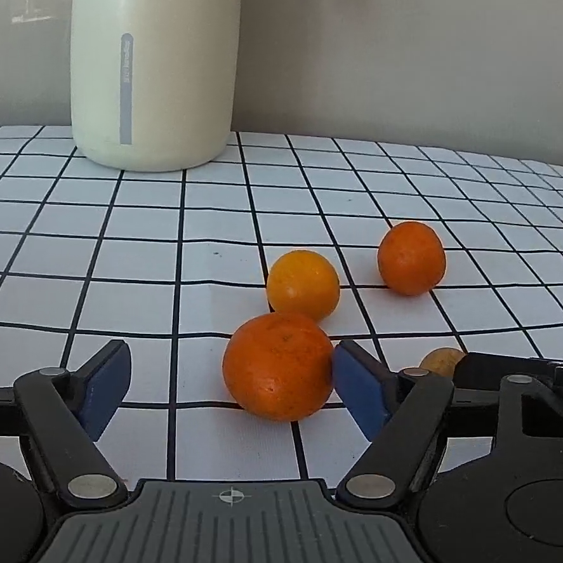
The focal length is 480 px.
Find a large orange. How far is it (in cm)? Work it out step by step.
Pixel: (410, 253)
Endpoints: (394, 226), (427, 291)
Size in pixels = sqrt((427 - 394)^2 + (291 - 226)^2) = 73 px
Actual size: about 3.8 cm
Depth = focal length * actual size / size in pixels = 480 * 3.8 / 73 = 25.0 cm
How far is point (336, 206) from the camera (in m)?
0.326
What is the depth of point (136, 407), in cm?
17.0
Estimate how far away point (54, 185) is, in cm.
31.9
